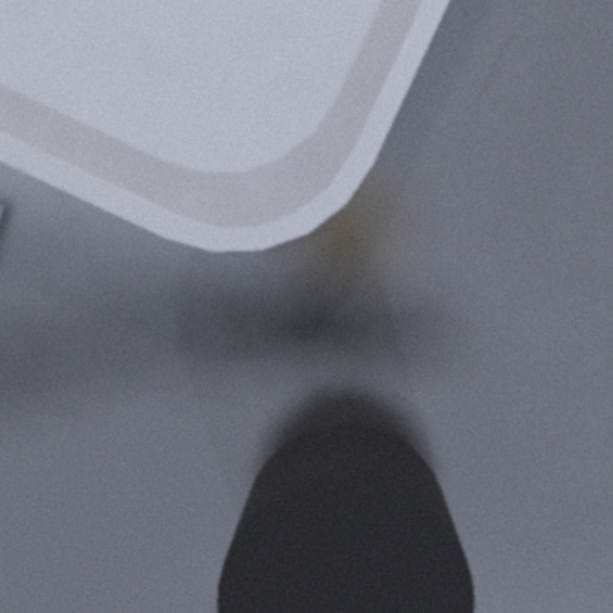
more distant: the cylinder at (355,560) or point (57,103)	Point (57,103)
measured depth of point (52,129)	26.7 cm
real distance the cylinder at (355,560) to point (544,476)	8.2 cm
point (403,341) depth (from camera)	27.1 cm
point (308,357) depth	27.2 cm
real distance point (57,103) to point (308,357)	10.0 cm
